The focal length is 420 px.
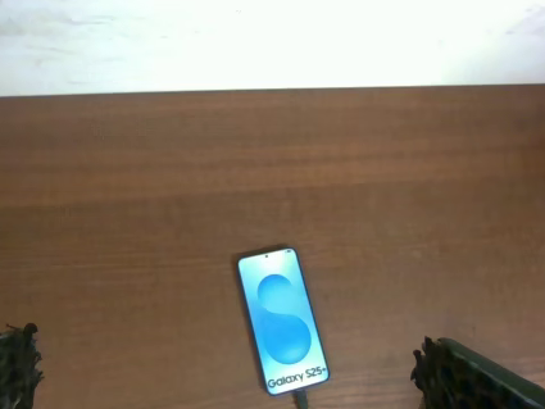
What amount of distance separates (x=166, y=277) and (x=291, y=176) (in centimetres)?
20.8

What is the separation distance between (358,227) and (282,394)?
0.740 ft

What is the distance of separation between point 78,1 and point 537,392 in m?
0.458

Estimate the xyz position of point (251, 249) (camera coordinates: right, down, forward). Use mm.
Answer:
(-26, 55, 513)

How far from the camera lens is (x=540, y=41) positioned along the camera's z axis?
0.591 metres

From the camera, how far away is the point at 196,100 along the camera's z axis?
56.2cm

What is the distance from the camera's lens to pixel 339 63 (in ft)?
1.847

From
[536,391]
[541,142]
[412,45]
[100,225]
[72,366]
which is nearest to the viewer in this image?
[536,391]

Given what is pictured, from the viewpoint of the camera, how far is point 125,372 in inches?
17.28

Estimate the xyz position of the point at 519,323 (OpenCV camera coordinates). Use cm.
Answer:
(31.6, 15.3, 55.7)

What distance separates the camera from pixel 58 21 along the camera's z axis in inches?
16.11

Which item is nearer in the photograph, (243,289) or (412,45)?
(243,289)

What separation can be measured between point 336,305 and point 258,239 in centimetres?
12.5

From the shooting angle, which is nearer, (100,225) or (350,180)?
(100,225)

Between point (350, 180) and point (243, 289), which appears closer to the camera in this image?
point (243, 289)

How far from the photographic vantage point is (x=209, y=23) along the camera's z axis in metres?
0.453

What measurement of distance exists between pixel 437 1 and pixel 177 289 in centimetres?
44.0

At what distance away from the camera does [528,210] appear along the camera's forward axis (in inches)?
24.28

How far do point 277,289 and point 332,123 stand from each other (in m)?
0.248

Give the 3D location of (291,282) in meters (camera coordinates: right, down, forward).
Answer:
(0.022, 0.094, 0.501)

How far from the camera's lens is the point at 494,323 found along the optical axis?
0.549 m

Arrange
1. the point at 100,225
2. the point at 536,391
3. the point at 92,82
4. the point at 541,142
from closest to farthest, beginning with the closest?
the point at 536,391 < the point at 100,225 < the point at 92,82 < the point at 541,142

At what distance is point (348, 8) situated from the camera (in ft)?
1.537
